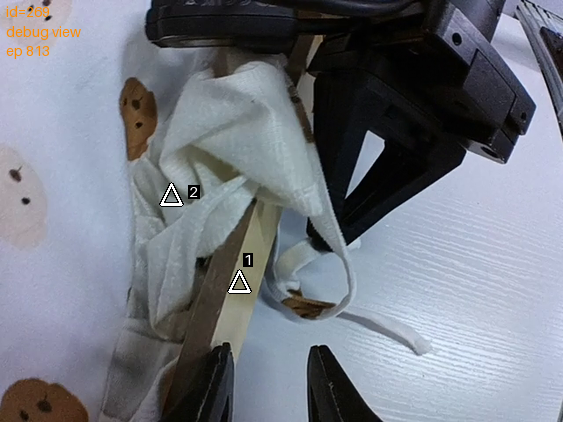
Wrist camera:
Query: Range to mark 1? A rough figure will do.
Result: 4 in
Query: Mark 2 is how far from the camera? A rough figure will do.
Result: 4 in
